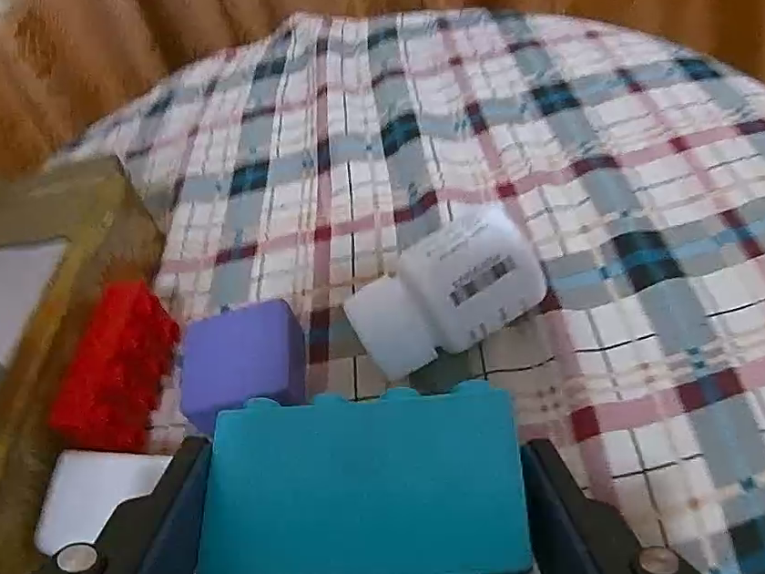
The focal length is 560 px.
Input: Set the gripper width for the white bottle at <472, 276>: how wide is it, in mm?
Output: 34 mm or so.
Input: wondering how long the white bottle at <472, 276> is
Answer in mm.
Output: I'd say 56 mm.
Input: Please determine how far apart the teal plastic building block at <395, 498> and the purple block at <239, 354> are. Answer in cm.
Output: Just about 9.5 cm.
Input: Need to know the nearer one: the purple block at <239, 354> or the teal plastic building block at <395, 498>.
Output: the teal plastic building block
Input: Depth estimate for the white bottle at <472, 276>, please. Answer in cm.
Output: Around 15.6 cm.
